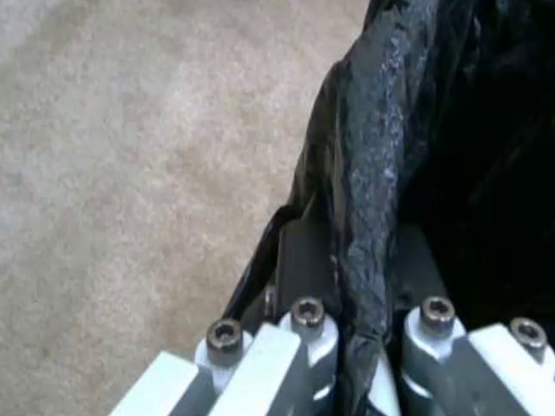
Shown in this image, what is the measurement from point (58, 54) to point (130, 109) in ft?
0.385

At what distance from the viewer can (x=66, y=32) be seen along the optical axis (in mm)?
624

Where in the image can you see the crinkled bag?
(376,164)

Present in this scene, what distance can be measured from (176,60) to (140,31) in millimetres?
70

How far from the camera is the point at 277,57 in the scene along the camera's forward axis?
0.782 metres

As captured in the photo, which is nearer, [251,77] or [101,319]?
[101,319]

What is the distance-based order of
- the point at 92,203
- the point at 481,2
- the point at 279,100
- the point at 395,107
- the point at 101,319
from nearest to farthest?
the point at 395,107 < the point at 481,2 < the point at 101,319 < the point at 92,203 < the point at 279,100

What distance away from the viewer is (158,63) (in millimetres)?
657

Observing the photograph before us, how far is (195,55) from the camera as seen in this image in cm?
69.7

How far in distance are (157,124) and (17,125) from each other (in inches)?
6.26

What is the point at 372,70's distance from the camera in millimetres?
107

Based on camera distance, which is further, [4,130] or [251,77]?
[251,77]

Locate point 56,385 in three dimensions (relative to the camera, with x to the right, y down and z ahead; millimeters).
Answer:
(-189, 115, 372)

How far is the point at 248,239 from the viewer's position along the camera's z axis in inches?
20.77

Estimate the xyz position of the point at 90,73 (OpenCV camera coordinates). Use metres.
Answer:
(-0.255, -0.139, 0.595)

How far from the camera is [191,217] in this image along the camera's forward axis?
0.517 meters

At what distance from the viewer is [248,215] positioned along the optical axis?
548 millimetres

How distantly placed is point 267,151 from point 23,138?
306 mm
